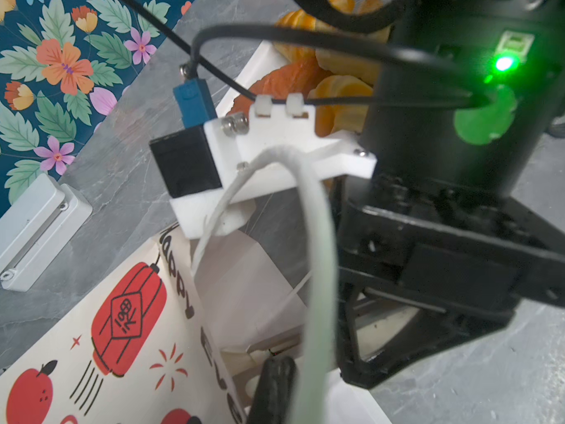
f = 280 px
<question>Say which is more distant from the camera: the spot at (256, 63) or the spot at (473, 140). Reply in plain English.</question>
<answer>The spot at (256, 63) is further.</answer>
<question>Quick one: the spot at (373, 170) or the spot at (142, 22), which is farther out from the camera? Reply in plain English.</question>
<answer>The more distant is the spot at (142, 22).</answer>
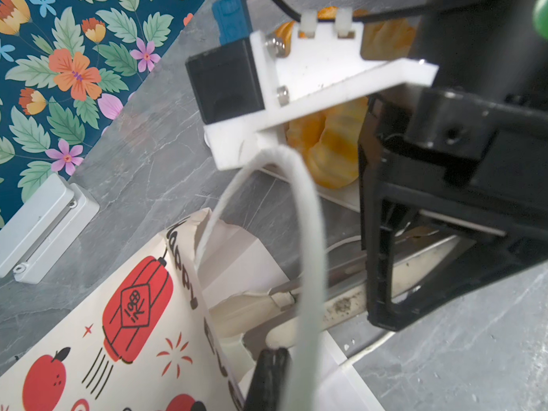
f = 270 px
<question>Say which is more distant from the camera: the spot at (62, 105) or the spot at (188, 6). Reply in plain English.</question>
<answer>The spot at (188, 6) is further.</answer>
<question>Quick one: the spot at (468, 228) or the spot at (12, 108), which is farther out from the camera? Reply in plain English.</question>
<answer>The more distant is the spot at (12, 108).</answer>
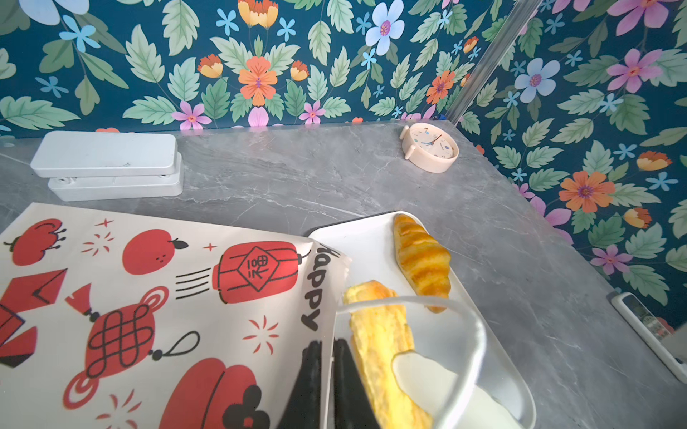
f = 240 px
<question>Say which is more distant from the camera: the spot at (357, 104) or the spot at (365, 373). Reply in plain English.</question>
<answer>The spot at (357, 104) is further.</answer>
<question>Quick one: the spot at (118, 343) or the spot at (597, 128), which is farther out from the camera? Reply in plain English.</question>
<answer>The more distant is the spot at (597, 128).</answer>
